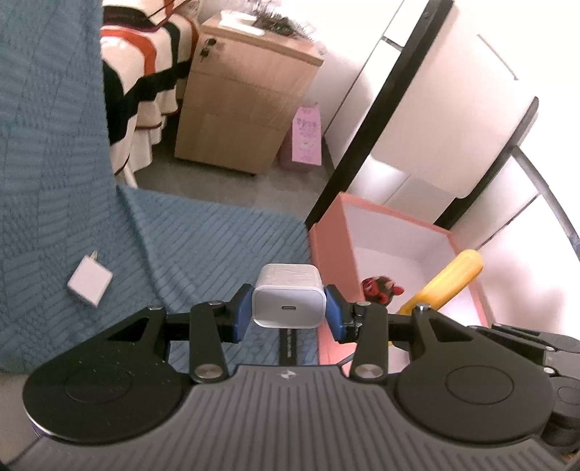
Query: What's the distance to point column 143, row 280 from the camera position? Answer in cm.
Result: 34.3 cm
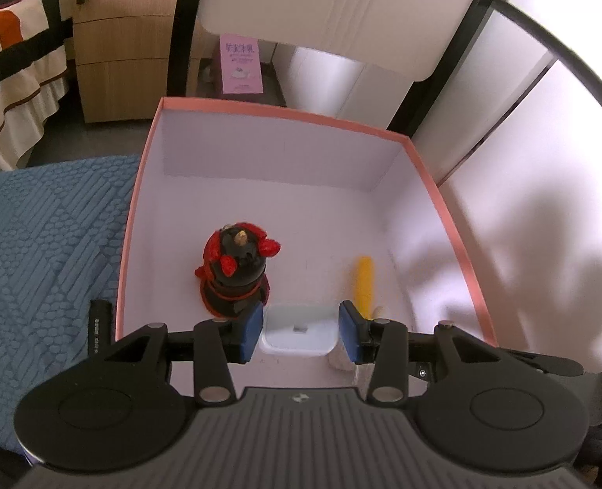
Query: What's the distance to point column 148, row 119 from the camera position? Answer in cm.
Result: 86.7 cm
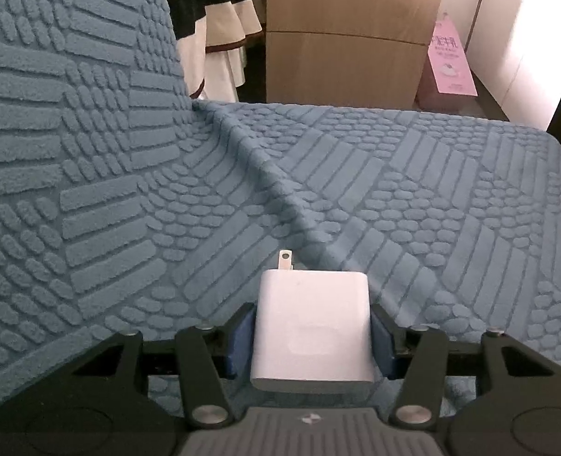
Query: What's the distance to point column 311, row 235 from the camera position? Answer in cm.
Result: 19.4 cm
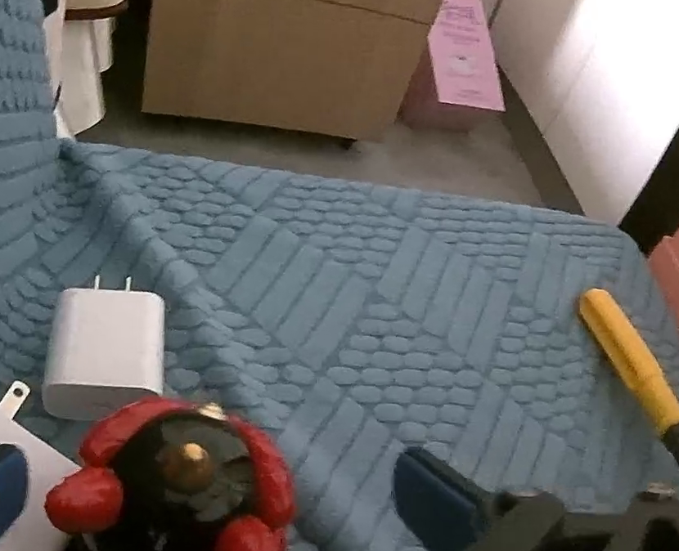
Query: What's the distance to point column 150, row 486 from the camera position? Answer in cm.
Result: 12.6 cm
